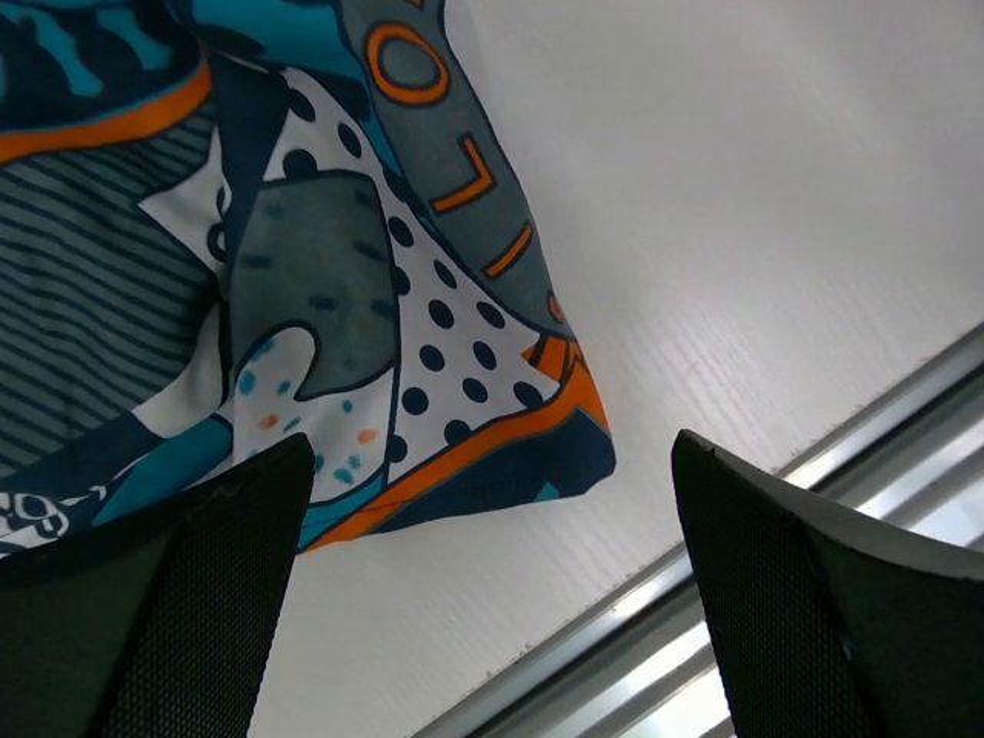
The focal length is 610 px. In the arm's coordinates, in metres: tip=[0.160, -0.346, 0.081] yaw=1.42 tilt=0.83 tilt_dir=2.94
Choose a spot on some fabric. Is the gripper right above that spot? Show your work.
Fabric: pixel (271, 237)
Going straight down, the gripper lands at: (485, 416)
Offset right in the image ~ -0.061 m
Offset up in the image ~ 0.055 m
Image right, in the arm's axes = (cos(yaw), sin(yaw)) = (cos(1.42), sin(1.42)) = (0.150, 0.989)
Image up, in the arm's axes = (-sin(yaw), cos(yaw)) = (-0.989, 0.150)
Move = offset right * image right + offset up * image up = -0.061 * (0.150, 0.989) + 0.055 * (-0.989, 0.150) = (-0.064, -0.052) m
New position = tip + move = (0.160, -0.346) + (-0.064, -0.052) = (0.096, -0.398) m
Length of the move = sqrt((-0.064)**2 + (-0.052)**2) = 0.082 m
Lined up (within 0.02 m)? 0.082 >= 0.02, so no
